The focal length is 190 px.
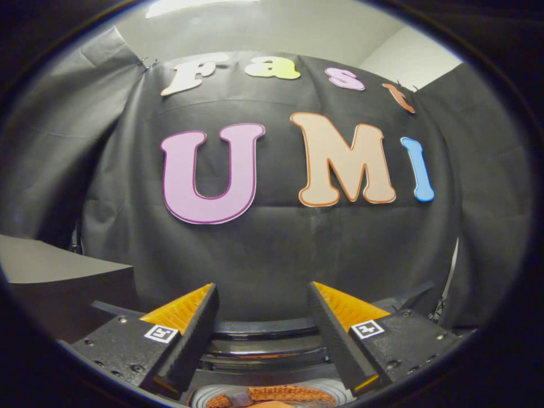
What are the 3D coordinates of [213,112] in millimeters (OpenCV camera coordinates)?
(-175, -326, 487)

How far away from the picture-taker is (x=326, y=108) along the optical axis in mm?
527

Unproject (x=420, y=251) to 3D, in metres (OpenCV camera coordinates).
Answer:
(0.518, 0.181, 0.468)

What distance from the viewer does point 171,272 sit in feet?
1.40

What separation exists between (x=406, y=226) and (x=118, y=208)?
35.86 inches

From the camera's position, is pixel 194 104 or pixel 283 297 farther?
pixel 194 104

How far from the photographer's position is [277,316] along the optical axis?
0.41 metres

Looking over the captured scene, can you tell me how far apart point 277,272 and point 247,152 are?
360mm

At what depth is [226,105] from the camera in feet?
1.62

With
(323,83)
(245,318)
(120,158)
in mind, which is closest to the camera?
(245,318)

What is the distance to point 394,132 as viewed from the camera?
544 millimetres

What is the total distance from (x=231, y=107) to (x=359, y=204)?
49.8 cm

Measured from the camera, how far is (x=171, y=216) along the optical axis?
1.488 ft

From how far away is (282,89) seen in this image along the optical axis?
529 millimetres

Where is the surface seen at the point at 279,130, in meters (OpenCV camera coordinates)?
(0.023, -0.239, 0.485)

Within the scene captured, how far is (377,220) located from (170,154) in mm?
638

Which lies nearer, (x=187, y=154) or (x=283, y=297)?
(x=283, y=297)

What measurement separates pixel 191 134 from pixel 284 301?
0.59 metres

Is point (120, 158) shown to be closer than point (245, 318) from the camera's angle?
No

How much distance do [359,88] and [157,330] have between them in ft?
3.13

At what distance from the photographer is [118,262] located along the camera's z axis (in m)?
0.39

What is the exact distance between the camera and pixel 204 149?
472mm

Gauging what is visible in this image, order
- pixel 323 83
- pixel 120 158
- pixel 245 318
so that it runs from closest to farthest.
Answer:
pixel 245 318, pixel 120 158, pixel 323 83
